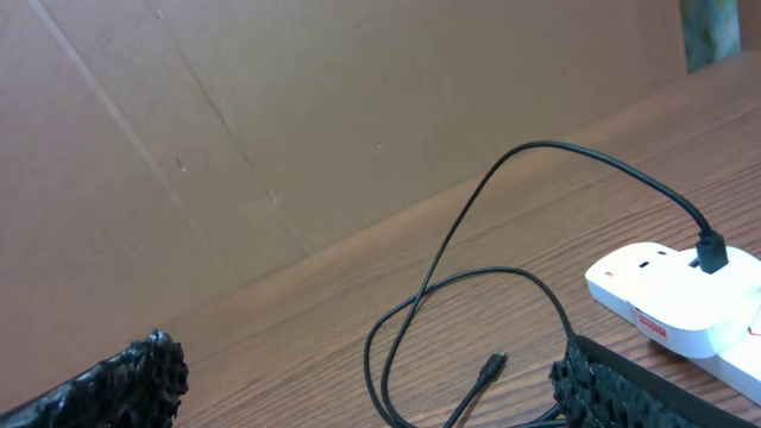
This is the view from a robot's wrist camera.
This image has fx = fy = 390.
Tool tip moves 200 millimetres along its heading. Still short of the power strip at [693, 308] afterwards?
No
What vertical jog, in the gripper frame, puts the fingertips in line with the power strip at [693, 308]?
Down: 70 millimetres
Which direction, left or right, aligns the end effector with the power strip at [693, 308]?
Right
